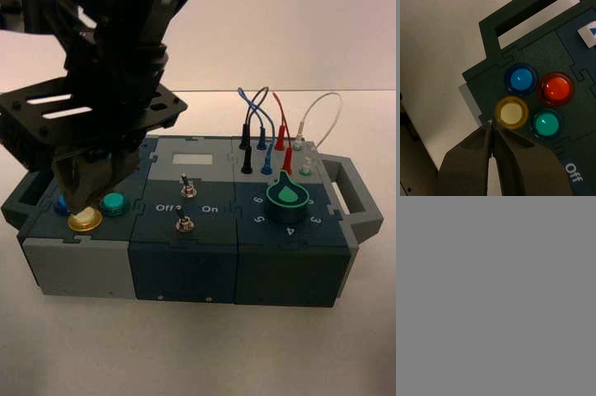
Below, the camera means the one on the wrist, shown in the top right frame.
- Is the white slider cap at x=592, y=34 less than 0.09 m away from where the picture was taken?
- no
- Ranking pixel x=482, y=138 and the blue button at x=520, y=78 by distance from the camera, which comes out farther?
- the blue button at x=520, y=78
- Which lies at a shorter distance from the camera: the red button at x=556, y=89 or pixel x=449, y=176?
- pixel x=449, y=176
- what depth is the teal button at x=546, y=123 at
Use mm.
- roughly 162 mm
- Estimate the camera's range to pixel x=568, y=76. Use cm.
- roughly 16.6 cm
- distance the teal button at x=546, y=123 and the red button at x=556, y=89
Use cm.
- roughly 3.2 cm
